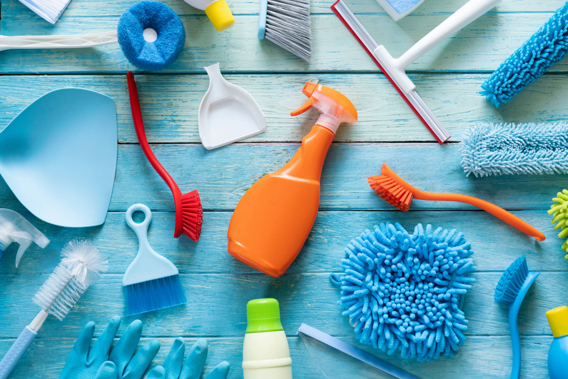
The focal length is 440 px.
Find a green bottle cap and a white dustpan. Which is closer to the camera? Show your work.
Green bottle cap: pixel (263, 316), depth ≈ 58.3 cm
White dustpan: pixel (227, 113), depth ≈ 65.3 cm
Compare the depths: 58.3 < 65.3
Closer to the camera: green bottle cap
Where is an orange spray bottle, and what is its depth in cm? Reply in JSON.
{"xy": [288, 192], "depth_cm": 60.1}
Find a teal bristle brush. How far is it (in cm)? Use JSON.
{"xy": [149, 273], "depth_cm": 62.6}
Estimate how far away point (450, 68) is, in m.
0.653
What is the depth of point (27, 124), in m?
0.617
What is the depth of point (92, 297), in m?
0.636
